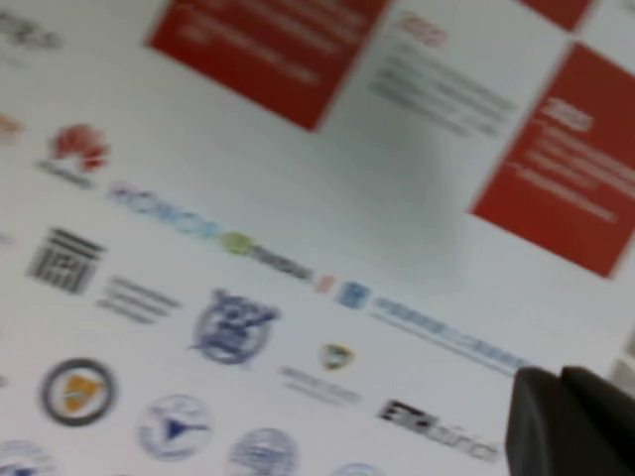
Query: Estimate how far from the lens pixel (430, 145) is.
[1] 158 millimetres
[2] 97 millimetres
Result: [1] 158 millimetres
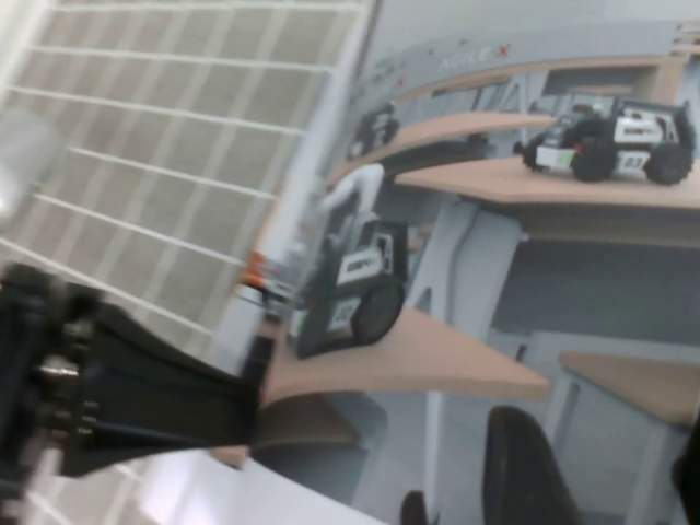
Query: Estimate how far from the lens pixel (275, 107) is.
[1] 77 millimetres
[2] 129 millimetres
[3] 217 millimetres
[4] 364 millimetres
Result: [4] 364 millimetres
